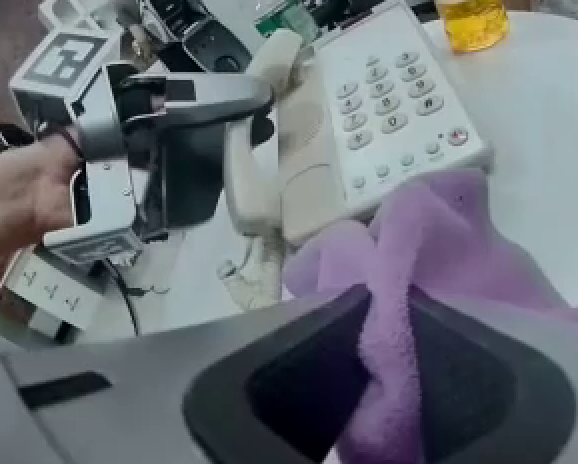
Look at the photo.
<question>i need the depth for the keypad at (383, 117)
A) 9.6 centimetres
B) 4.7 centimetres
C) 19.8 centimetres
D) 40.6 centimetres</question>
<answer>C</answer>
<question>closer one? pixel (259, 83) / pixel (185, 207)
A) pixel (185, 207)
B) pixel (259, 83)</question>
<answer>B</answer>
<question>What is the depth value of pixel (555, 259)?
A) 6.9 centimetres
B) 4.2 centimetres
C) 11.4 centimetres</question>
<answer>C</answer>
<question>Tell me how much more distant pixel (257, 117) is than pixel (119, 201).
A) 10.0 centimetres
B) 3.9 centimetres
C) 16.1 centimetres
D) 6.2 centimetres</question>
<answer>B</answer>
